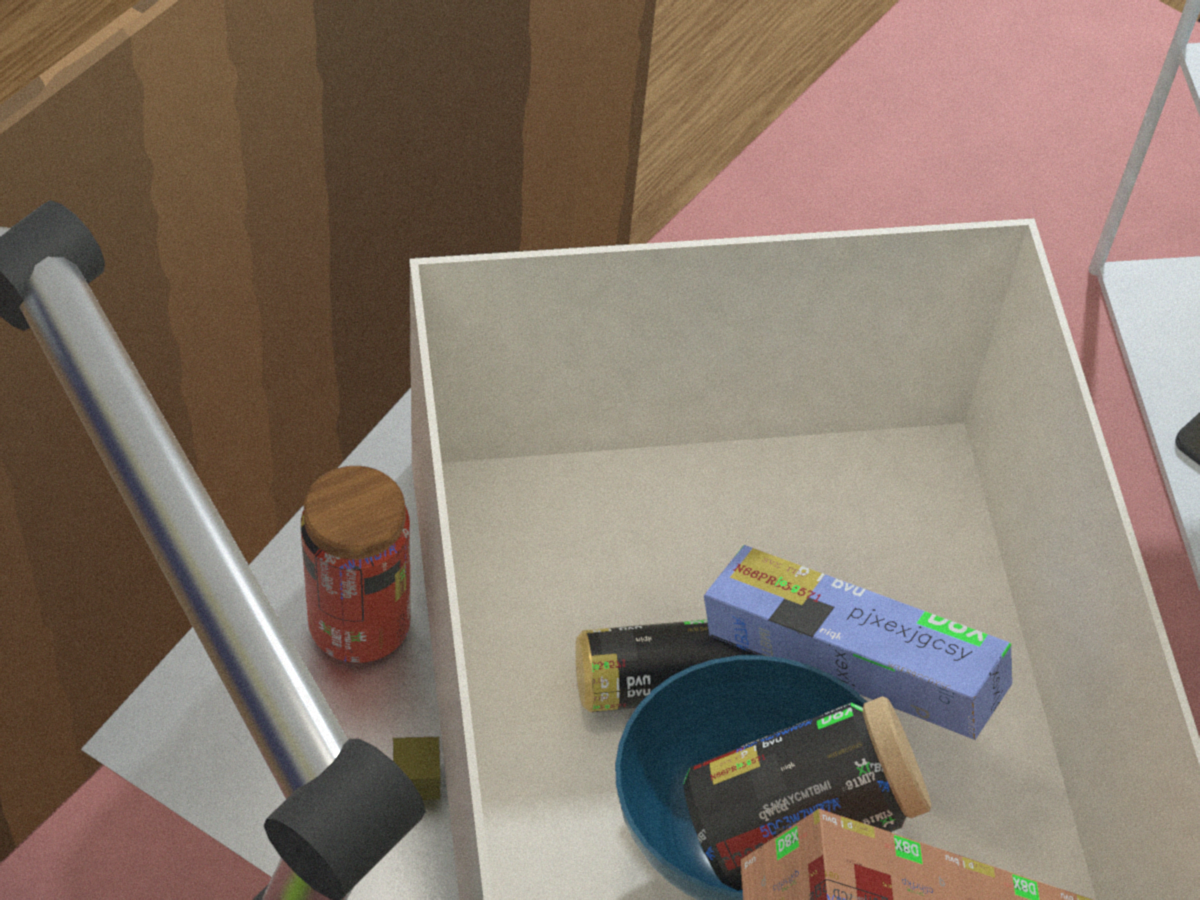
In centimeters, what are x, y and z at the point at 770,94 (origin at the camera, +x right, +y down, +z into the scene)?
(21.5, -44.8, 291.1)

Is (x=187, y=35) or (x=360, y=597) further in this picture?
(x=187, y=35)

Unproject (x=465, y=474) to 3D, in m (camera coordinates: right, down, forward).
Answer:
(-0.093, 0.017, 1.600)

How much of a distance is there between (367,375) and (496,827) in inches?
35.70

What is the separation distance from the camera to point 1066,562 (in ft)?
4.763

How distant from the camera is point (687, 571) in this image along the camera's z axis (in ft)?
5.135

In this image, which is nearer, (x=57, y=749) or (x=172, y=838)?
(x=172, y=838)

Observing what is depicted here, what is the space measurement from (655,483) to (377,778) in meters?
0.555

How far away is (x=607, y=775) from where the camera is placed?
1473 millimetres

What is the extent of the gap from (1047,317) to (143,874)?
0.660 metres

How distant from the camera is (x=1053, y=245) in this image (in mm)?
1759

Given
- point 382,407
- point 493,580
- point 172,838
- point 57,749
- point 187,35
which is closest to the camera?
point 172,838

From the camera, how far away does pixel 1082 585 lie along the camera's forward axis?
4.675 ft

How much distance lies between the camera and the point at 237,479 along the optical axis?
217.5cm

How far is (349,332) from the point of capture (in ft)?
7.208

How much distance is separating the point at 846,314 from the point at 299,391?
0.791m

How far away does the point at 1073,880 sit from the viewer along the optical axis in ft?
4.759
